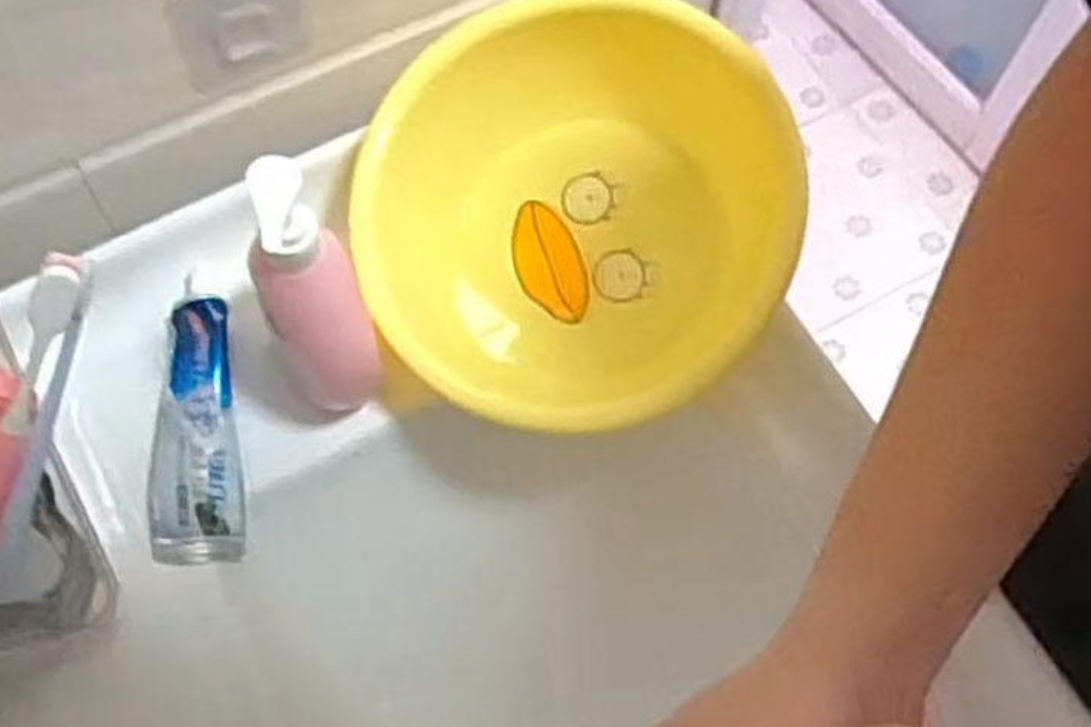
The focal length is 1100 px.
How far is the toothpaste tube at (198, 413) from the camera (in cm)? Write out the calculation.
Endpoints: (186, 296), (201, 563)
True size ~ 14.7 cm
Apparent size = sqrt((201 - 186)**2 + (563 - 296)**2) = 267 px
Distance = focal length * true size / apparent size = 1100 * 14.7 / 267 = 60.6 cm
